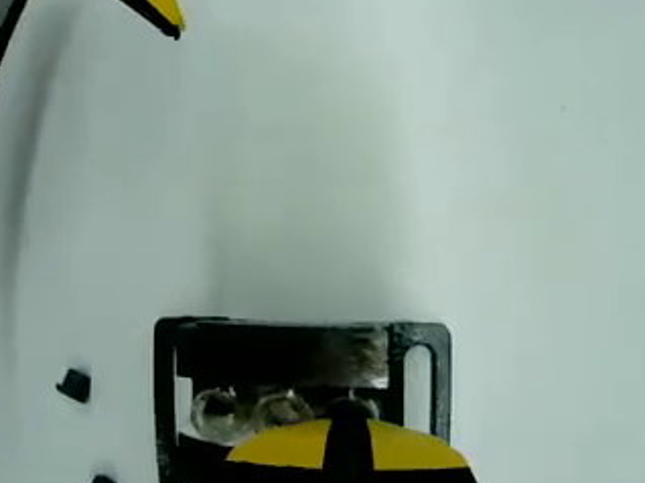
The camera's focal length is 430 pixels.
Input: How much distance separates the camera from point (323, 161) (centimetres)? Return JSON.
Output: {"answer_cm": 20.8}
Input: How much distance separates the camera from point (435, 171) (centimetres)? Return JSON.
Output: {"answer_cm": 20.2}
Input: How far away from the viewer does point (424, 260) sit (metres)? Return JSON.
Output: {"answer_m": 0.194}
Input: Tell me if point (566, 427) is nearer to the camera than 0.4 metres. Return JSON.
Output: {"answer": true}
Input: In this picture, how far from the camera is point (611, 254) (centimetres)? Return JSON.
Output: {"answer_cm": 18.5}
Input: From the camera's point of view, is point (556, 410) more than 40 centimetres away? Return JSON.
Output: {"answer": false}
